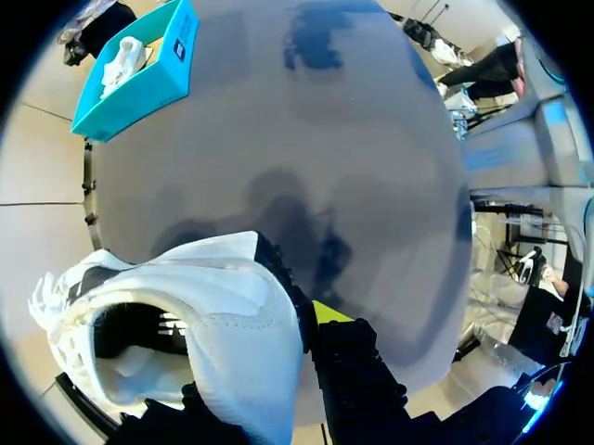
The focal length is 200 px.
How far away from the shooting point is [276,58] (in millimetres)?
318

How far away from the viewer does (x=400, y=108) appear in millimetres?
339

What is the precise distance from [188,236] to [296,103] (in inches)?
13.13

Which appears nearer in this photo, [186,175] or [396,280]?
[186,175]

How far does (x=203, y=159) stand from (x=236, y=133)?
7.9cm

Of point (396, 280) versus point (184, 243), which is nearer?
point (184, 243)

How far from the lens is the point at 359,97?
1.096 ft

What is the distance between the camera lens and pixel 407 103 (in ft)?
1.11

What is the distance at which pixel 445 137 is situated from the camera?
349 mm

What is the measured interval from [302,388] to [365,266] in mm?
361

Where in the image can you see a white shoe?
[217, 310]

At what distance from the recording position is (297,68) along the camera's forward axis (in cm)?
32.3

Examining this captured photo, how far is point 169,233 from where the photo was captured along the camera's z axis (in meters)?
0.34

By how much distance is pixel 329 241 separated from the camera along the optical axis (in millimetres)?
353

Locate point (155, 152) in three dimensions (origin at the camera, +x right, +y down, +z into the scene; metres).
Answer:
(-0.302, -0.161, 0.322)

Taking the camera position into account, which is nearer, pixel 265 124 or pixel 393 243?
pixel 265 124

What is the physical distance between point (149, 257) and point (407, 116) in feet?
2.15

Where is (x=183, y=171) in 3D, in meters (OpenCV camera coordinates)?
(-0.220, -0.108, 0.330)
